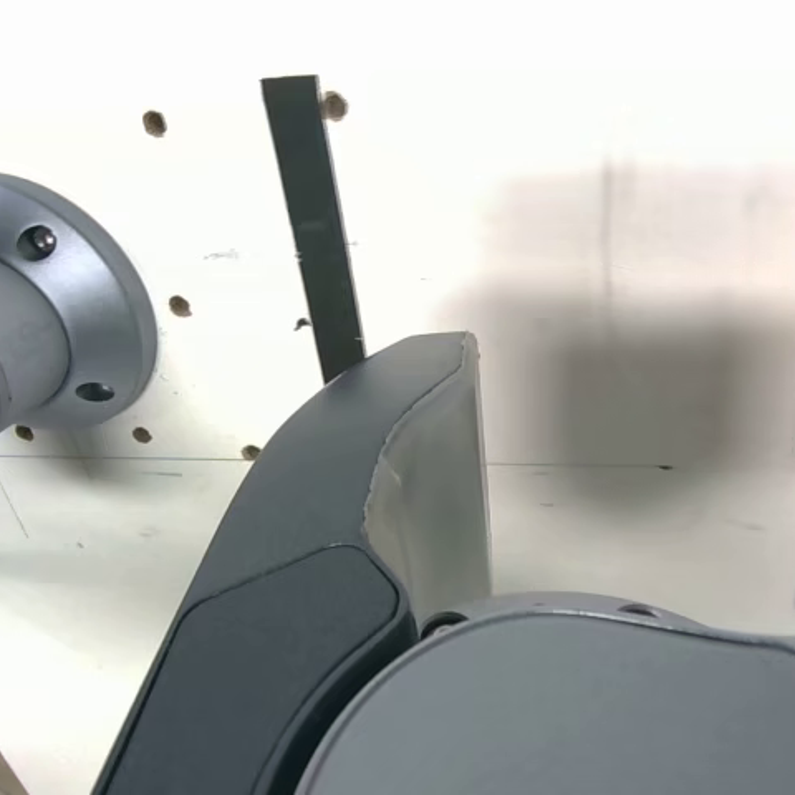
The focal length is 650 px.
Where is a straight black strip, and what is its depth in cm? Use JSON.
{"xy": [292, 98], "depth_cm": 21.0}
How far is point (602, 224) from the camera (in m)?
0.22
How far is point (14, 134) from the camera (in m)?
0.23
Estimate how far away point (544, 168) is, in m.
0.21
